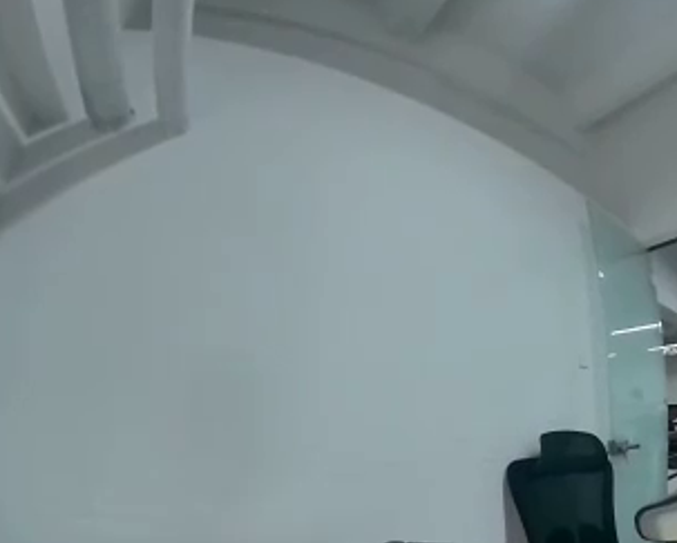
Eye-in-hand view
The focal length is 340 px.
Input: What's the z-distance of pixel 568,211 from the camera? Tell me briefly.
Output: Somewhere near 167.6cm.
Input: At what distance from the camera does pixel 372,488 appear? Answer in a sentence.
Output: It's roughly 83.4cm from the lens.
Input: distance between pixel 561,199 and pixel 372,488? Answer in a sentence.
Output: It comes to 177.8cm.
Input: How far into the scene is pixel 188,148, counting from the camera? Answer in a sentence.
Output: I'd say 106.0cm.
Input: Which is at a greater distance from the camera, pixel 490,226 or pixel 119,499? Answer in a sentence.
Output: The farther one is pixel 490,226.
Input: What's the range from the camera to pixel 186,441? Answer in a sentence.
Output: The depth is 75.3cm.
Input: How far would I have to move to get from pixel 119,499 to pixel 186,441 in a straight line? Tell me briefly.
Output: Roughly 22.7cm in a straight line.
